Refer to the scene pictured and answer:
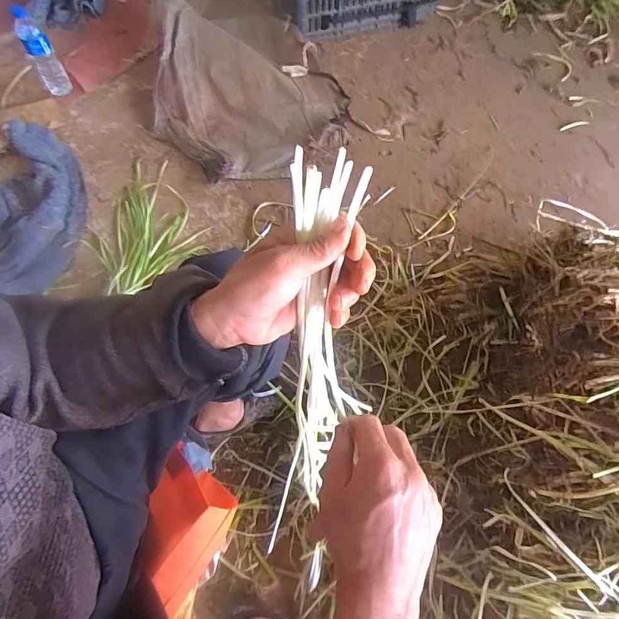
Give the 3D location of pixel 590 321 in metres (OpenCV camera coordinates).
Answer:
(0.449, 0.019, 0.644)

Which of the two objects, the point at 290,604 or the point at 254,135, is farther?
the point at 254,135

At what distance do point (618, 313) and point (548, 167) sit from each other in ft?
2.074

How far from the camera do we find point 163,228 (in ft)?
3.244

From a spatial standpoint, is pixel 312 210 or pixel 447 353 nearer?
pixel 312 210

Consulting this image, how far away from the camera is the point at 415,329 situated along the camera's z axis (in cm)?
86.0

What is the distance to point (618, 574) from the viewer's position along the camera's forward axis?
51.2cm

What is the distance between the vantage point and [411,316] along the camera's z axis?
871mm

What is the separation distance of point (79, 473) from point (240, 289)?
0.304m

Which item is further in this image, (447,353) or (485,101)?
(485,101)

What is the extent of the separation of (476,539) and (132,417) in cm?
58.0

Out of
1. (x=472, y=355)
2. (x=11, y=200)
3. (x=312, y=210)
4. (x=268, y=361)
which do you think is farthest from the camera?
(x=11, y=200)

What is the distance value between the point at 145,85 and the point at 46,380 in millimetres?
1157

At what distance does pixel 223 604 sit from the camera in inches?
25.87

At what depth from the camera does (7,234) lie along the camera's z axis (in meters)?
0.934

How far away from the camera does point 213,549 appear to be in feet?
1.637

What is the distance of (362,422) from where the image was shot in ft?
0.964

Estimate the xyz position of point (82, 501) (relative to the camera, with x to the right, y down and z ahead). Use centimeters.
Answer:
(-23.0, 19.5, 41.1)

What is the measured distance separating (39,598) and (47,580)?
0.59 inches

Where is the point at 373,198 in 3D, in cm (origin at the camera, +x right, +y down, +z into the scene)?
(16.2, -28.3, 103.0)

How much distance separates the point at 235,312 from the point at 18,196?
102.9 centimetres

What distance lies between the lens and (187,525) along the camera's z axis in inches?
18.87

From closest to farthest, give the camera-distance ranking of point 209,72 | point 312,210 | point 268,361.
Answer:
point 312,210 → point 268,361 → point 209,72
